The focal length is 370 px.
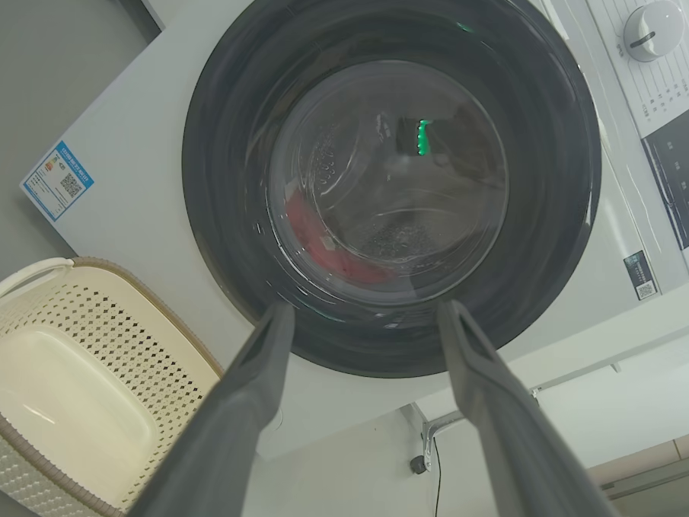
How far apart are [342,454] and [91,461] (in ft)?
2.250

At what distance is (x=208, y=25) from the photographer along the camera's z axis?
40.3 cm

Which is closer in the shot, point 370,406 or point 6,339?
point 6,339

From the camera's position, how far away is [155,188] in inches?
18.32

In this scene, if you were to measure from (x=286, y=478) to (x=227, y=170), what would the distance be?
2.175 ft

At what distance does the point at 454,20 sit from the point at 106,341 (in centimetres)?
53.6

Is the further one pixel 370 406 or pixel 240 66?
pixel 370 406

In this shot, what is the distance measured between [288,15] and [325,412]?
20.10 inches

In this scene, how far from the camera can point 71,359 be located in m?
0.471

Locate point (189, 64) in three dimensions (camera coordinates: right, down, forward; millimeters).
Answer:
(-171, -213, 418)

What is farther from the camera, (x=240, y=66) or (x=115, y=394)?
(x=115, y=394)

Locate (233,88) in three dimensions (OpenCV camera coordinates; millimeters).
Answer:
(-122, -185, 416)

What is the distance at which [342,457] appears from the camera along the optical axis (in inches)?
39.32

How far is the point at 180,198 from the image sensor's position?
1.538 ft

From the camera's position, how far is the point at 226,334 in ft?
1.702

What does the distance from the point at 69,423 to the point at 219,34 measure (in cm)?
50.8

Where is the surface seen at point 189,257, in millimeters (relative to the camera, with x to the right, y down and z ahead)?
(-202, 0, 490)

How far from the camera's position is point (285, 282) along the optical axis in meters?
0.482

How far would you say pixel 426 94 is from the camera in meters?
0.418

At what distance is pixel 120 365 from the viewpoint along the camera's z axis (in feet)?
1.585

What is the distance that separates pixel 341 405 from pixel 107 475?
320mm
